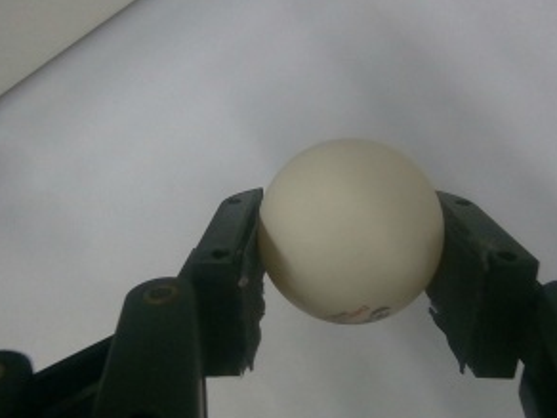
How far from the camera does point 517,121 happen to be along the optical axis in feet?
0.629

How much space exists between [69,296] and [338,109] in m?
0.158

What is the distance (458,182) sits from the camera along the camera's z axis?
0.629 feet

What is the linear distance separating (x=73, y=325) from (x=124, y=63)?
0.429 ft

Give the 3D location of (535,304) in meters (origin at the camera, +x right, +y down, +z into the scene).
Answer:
(0.044, 0.016, 0.068)

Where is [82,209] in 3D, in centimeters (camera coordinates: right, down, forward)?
(-9.5, 0.0, 20.9)

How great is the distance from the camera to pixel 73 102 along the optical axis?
0.703 ft

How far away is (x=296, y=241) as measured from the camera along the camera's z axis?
0.083 metres

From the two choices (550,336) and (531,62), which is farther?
(531,62)

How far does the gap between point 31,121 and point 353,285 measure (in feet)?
0.666

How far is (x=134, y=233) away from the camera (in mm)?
205

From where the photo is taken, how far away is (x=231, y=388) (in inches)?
7.58

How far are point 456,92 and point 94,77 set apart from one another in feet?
0.595

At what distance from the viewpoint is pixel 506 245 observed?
0.241ft

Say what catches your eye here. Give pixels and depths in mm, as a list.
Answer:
- cream ping-pong ball [351,231]: 78 mm

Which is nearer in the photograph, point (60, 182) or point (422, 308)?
point (422, 308)

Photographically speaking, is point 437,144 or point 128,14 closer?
point 437,144

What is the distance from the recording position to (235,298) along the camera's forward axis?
0.074 meters
